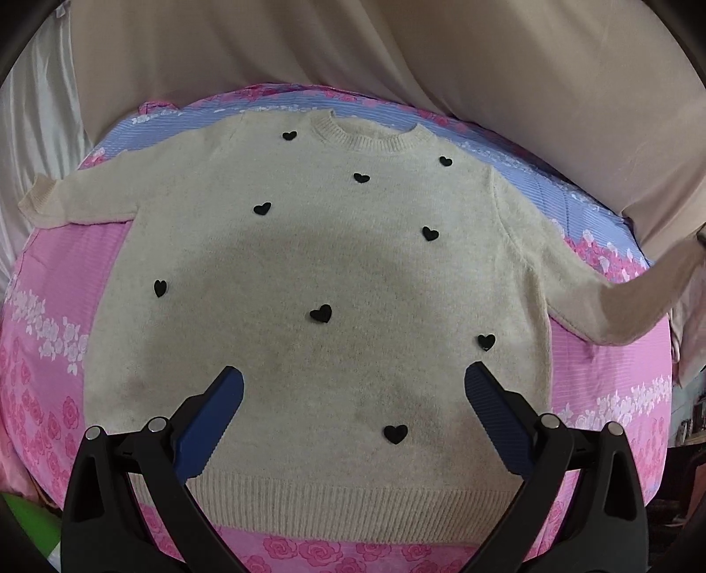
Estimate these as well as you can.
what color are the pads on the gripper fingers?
The pads are dark blue.
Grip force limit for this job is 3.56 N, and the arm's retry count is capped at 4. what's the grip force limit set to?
3.56 N
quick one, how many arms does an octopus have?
Eight arms
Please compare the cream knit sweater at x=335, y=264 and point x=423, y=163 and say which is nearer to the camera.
the cream knit sweater at x=335, y=264
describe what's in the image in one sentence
A cream knit sweater with small black hearts is spread out on a pink and blue floral cloth, with two black gripper fingers reaching in from the bottom.
